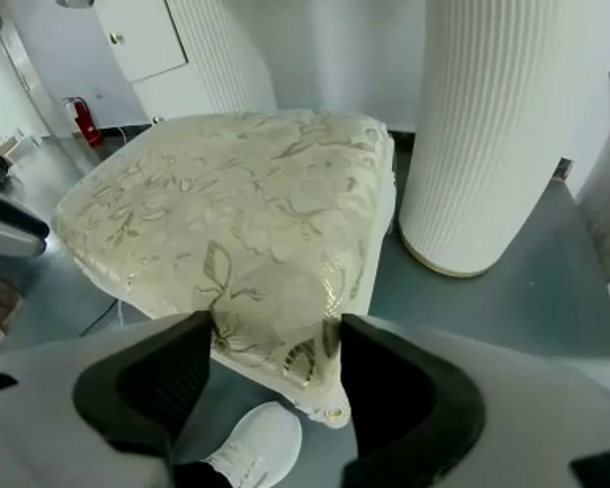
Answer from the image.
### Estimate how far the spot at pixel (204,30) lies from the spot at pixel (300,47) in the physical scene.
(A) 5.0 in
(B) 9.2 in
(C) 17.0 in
C

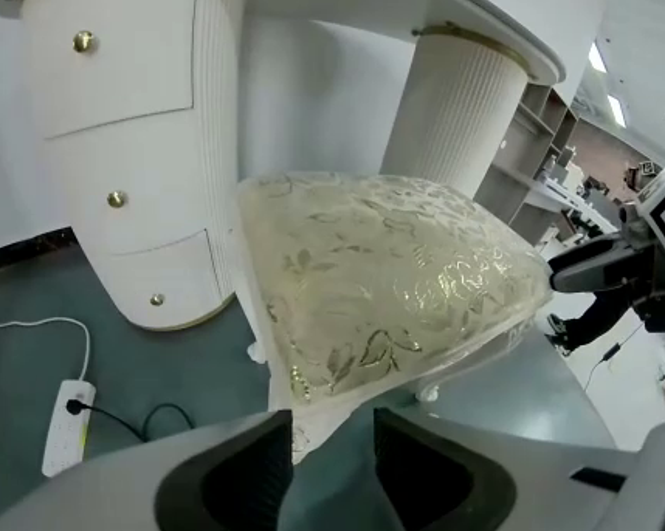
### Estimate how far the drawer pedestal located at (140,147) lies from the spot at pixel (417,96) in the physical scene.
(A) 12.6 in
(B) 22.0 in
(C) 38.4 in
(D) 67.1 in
B

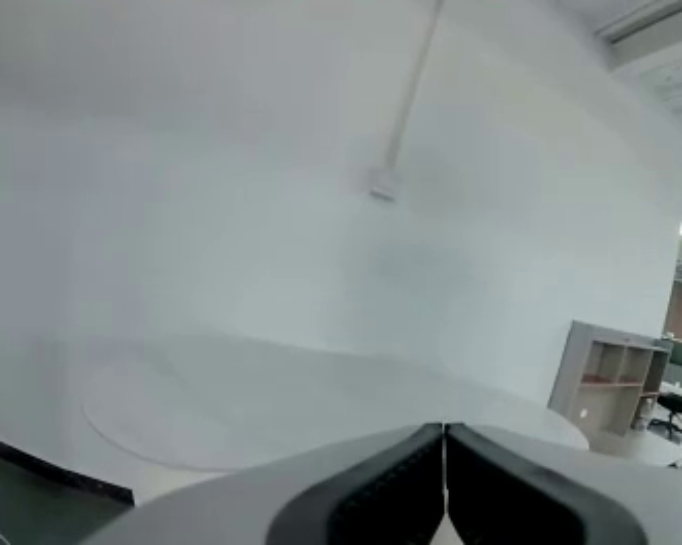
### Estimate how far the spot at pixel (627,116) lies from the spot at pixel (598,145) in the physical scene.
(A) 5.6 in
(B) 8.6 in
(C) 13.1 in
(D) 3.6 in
C

